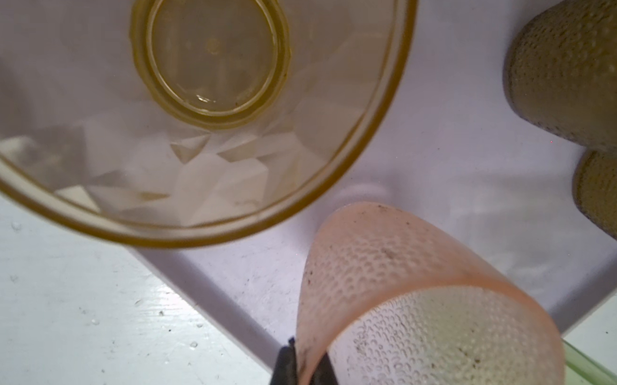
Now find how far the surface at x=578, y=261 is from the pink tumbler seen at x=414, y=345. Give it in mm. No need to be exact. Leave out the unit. 145
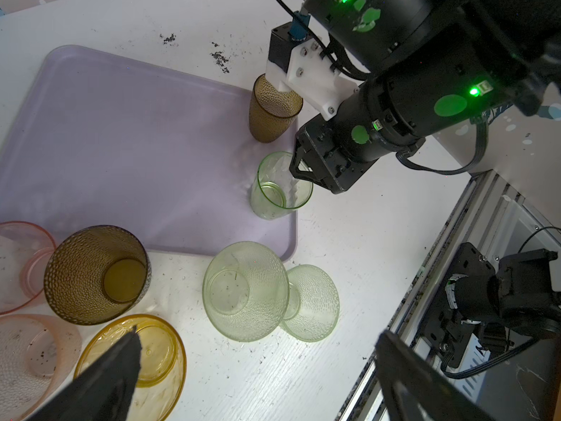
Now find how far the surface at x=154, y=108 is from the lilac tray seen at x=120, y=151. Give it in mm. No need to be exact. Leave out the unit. 84
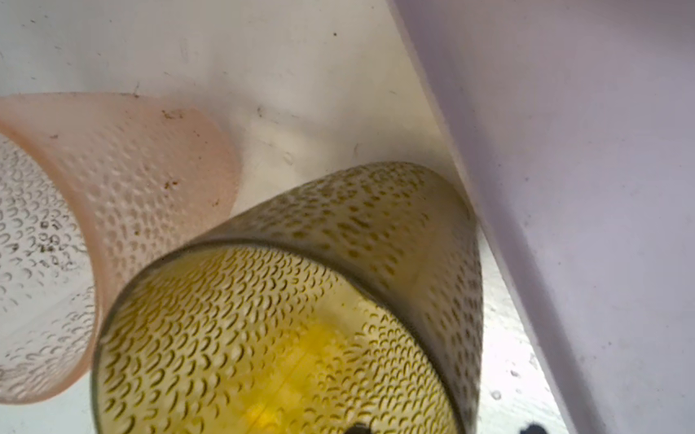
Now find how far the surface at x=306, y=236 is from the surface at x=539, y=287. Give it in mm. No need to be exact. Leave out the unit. 106
